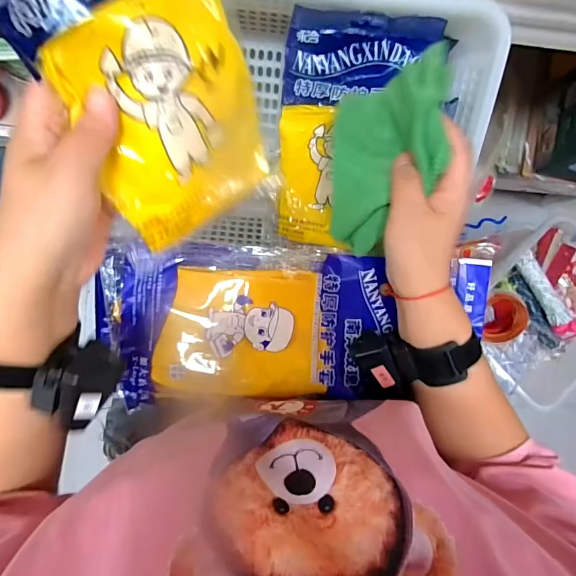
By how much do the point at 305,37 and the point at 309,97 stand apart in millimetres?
51

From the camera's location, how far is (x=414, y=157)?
11.75 inches

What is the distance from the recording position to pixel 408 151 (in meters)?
0.300

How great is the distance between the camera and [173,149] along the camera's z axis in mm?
245

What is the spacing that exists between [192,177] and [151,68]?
7.1 cm

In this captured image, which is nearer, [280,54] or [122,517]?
[122,517]

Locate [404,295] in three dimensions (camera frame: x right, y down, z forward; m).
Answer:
(0.096, 0.006, 0.327)

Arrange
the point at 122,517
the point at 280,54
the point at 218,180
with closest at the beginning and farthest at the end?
the point at 122,517
the point at 218,180
the point at 280,54

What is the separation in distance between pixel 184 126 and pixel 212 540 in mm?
231

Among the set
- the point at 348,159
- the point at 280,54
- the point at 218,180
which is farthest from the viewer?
the point at 280,54

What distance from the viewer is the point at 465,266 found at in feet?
1.269

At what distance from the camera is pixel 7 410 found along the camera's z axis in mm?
265

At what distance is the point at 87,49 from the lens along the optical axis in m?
0.200

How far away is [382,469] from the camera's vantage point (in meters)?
0.222

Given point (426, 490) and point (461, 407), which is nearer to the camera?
point (426, 490)

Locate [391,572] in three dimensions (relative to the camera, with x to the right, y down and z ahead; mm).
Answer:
(49, 136, 192)

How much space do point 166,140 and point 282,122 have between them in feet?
0.616

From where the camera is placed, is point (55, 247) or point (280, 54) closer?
point (55, 247)

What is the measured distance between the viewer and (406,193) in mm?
306

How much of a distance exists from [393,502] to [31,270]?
0.230m

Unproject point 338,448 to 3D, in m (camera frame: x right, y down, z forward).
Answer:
(0.030, 0.095, 0.236)

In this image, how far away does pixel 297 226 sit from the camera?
43.0 centimetres

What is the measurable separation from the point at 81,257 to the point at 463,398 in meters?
0.302
